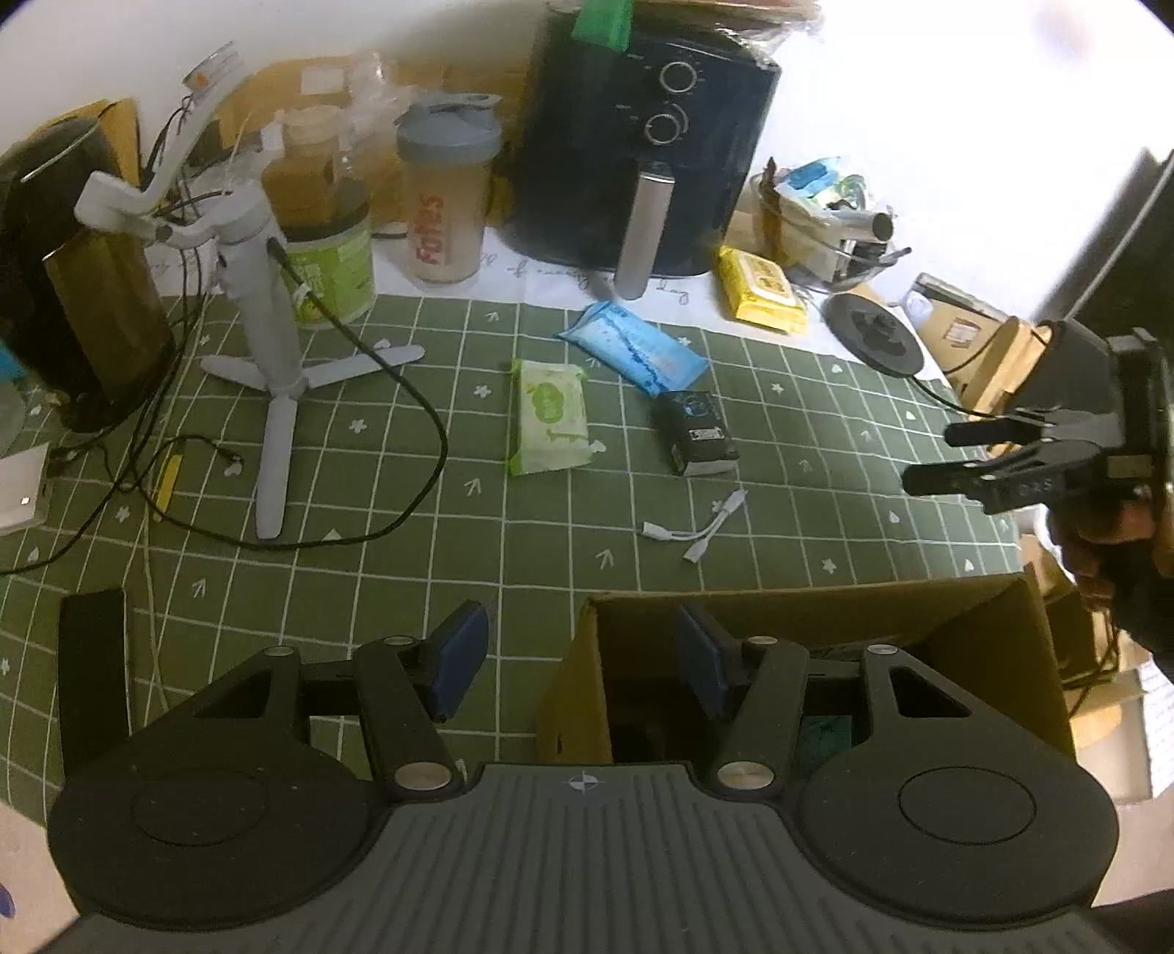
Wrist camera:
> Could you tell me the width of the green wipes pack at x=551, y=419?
0.054 meters
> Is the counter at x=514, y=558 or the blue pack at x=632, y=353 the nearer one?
the counter
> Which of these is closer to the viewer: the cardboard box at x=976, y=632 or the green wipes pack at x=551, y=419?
the cardboard box
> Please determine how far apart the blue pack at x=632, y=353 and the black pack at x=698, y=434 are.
0.108 meters
